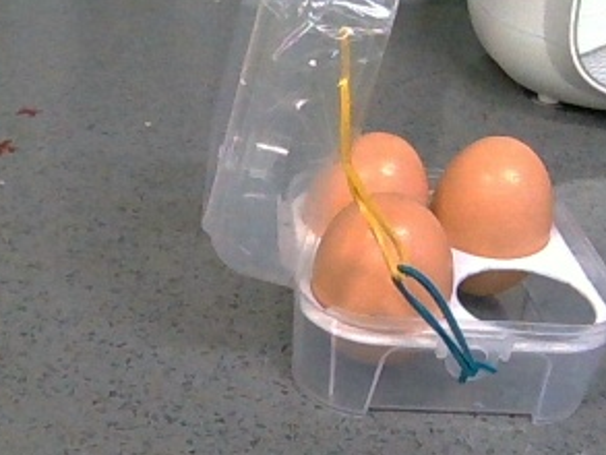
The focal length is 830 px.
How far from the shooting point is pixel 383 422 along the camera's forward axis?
24.9 cm

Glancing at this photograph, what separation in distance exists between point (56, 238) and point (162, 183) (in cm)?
6.8

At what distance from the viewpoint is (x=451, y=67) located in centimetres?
57.1

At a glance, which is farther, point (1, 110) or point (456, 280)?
point (1, 110)

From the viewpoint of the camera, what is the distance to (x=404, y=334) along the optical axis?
23.3 cm

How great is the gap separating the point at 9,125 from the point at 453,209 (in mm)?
252

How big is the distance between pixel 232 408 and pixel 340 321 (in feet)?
0.144

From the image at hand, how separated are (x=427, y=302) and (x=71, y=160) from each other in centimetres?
22.2

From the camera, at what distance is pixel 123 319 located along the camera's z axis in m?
0.283

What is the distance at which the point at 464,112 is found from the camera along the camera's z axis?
0.494m

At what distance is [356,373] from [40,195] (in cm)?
18.5

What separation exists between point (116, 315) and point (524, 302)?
5.39 inches

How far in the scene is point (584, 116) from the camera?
50.6cm

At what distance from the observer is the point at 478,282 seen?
271mm

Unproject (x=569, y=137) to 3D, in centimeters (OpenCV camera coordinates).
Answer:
(14.7, -4.9, 47.5)

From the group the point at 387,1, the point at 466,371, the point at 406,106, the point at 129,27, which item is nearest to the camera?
the point at 387,1

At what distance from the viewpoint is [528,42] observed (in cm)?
48.9

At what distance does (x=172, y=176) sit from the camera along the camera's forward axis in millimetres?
385

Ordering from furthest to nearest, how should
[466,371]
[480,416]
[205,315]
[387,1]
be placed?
1. [205,315]
2. [480,416]
3. [466,371]
4. [387,1]

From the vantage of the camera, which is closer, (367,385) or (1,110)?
(367,385)

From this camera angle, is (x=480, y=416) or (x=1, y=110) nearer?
(x=480, y=416)

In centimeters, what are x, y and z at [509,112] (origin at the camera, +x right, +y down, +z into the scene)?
(12.0, -6.7, 50.1)

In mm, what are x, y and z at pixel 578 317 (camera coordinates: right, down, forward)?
(85, 28, 263)
